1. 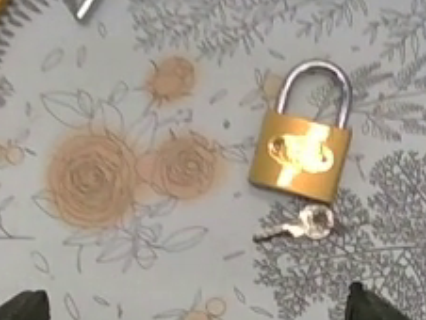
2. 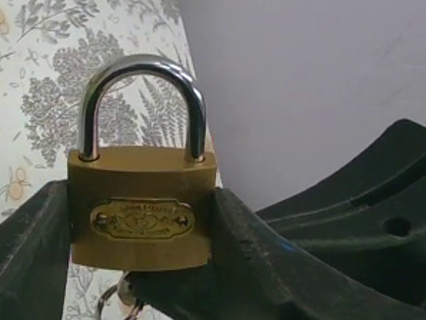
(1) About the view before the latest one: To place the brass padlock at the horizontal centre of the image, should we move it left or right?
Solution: left
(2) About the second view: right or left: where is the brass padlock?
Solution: left
